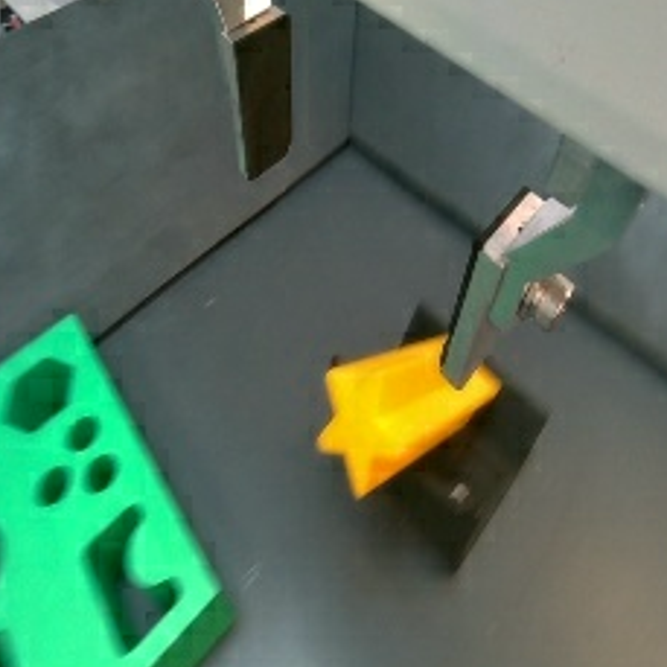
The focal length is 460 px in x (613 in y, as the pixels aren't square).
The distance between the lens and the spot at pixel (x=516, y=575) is 0.31 meters.
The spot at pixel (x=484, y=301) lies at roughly 0.11 meters from the camera.
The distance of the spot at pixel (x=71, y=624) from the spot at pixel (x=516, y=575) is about 0.28 meters.
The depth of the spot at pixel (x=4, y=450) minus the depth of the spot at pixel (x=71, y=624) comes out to 0.06 meters.
